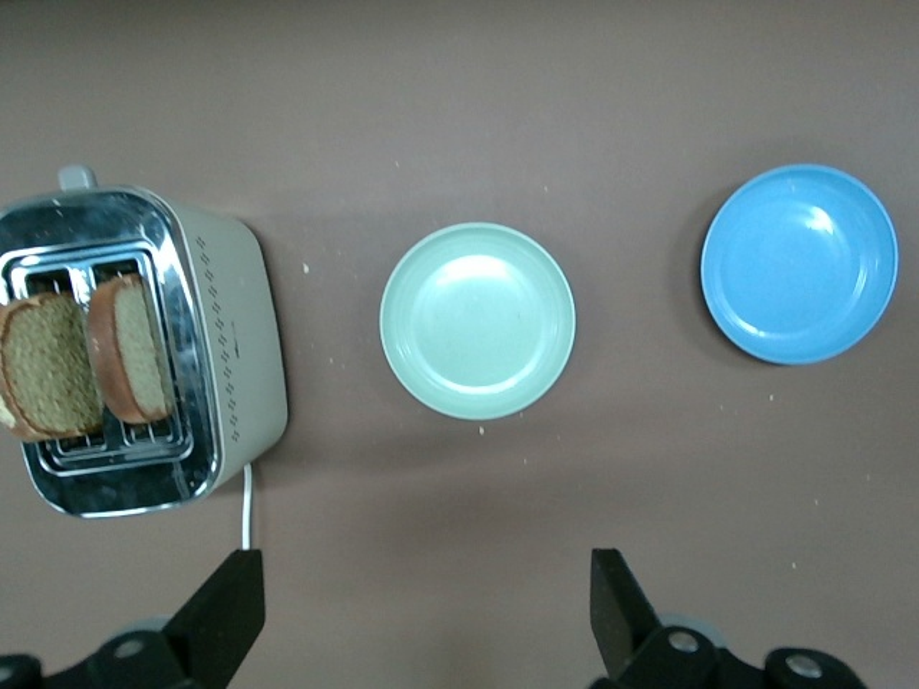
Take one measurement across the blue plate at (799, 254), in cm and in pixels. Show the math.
Physical size ≈ 19.8 cm
Opposite edges: (799, 165), (799, 363)
Size in the image = 363 - 165 = 198 px
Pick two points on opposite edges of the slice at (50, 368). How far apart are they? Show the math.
Physical size ≈ 10.6 cm
Opposite edges: (50, 293), (50, 438)
Size in the image = 438 - 293 = 145 px
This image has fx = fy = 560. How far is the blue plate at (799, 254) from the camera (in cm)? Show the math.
Distance from the camera = focal length × physical size / size in the image = 560 × 19.8 / 198 = 56.0 cm
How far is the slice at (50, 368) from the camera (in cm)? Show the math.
Distance from the camera = focal length × physical size / size in the image = 560 × 10.6 / 145 = 40.9 cm
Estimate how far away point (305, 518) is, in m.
0.613
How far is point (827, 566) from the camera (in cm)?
60.8
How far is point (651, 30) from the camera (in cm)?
55.6
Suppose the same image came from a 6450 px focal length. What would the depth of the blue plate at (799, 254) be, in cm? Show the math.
Distance from the camera = focal length × physical size / size in the image = 6450 × 19.8 / 198 = 645.0 cm
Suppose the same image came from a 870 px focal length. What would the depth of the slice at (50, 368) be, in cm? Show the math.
Distance from the camera = focal length × physical size / size in the image = 870 × 10.6 / 145 = 63.6 cm
